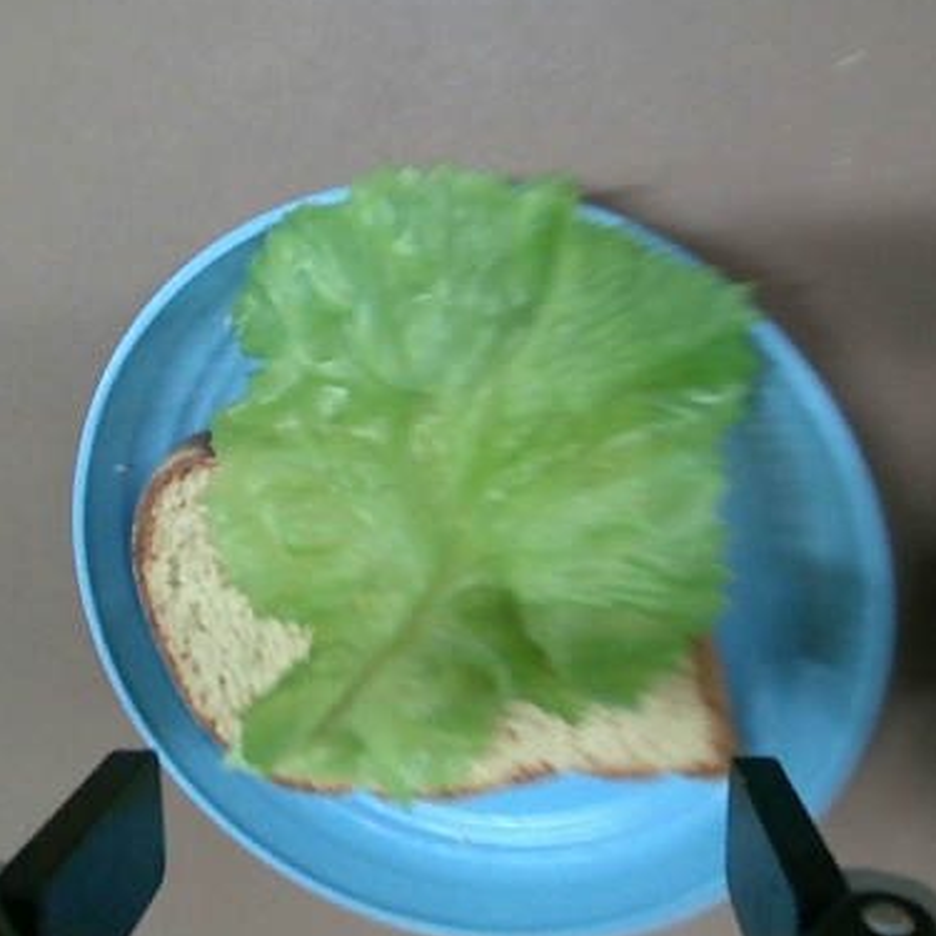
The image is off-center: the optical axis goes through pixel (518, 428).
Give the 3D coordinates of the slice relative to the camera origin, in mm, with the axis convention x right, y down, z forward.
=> (-71, 47, 228)
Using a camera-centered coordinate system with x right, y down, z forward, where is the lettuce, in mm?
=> (-9, 4, 195)
